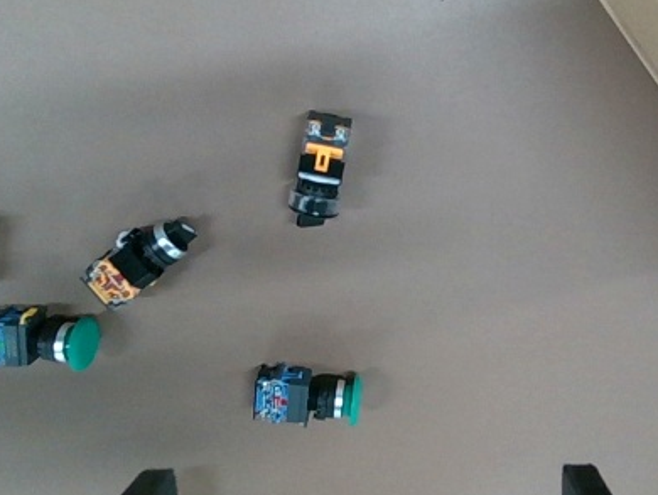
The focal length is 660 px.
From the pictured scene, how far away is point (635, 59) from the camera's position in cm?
42.6

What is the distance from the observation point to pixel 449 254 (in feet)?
1.566

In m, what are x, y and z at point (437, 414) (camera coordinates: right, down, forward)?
(0.088, 0.135, 0.521)

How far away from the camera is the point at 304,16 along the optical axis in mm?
430

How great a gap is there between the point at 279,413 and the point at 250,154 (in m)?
0.190

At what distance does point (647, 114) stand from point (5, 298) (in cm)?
48.1

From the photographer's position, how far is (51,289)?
0.501 metres

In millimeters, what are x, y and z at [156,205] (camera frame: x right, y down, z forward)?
(-119, -30, 477)

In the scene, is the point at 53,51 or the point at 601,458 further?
the point at 601,458

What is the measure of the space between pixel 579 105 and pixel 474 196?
0.097 m

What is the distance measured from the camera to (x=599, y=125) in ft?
1.448

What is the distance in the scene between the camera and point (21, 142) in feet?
1.536

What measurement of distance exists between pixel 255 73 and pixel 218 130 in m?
0.047

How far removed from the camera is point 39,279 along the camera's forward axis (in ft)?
1.638

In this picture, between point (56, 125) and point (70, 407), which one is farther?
point (70, 407)

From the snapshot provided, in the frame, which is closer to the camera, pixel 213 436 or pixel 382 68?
pixel 382 68

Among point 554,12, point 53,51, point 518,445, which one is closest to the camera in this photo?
point 554,12

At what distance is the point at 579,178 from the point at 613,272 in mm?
81

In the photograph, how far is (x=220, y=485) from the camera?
0.550m

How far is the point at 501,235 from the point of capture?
0.471 metres

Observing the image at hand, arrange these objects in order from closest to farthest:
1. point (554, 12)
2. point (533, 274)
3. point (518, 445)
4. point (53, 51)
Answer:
point (554, 12) → point (53, 51) → point (533, 274) → point (518, 445)

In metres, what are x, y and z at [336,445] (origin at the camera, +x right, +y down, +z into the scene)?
(0.007, 0.160, 0.534)

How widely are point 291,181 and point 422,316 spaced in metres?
0.142
